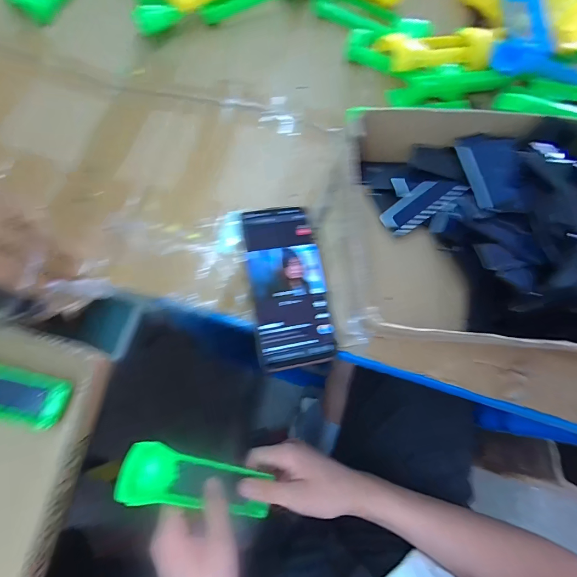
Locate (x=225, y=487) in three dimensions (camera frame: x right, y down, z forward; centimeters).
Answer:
(-6.7, 21.2, 35.9)

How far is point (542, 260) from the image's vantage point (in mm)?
325

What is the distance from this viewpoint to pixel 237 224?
35.3cm

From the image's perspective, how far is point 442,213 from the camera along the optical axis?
361mm

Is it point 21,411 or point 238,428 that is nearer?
point 21,411

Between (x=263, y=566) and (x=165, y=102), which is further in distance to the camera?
(x=165, y=102)

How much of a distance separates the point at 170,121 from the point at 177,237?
17.1cm

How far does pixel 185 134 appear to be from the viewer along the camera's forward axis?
40.5 cm

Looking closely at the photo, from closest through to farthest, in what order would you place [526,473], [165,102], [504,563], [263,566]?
1. [504,563]
2. [263,566]
3. [165,102]
4. [526,473]

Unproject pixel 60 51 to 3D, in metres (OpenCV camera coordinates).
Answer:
(-0.294, -0.305, 0.435)

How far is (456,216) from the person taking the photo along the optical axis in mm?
351

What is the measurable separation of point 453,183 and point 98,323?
0.412 m

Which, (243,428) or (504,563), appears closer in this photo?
(504,563)

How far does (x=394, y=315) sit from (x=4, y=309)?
36.2 centimetres

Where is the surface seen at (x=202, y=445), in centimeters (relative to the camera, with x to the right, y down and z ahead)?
(-25.0, 45.5, 97.7)

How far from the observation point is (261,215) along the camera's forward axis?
35.6 centimetres

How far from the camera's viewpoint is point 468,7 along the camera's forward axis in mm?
482

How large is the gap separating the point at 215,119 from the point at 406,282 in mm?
297

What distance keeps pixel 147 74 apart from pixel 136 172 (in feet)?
0.504

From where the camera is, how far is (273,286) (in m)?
0.337

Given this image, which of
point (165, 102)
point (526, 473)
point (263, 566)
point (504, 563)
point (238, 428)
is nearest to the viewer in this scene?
point (504, 563)

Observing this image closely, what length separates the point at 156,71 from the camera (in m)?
0.441

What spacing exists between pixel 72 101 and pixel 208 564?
52.3cm
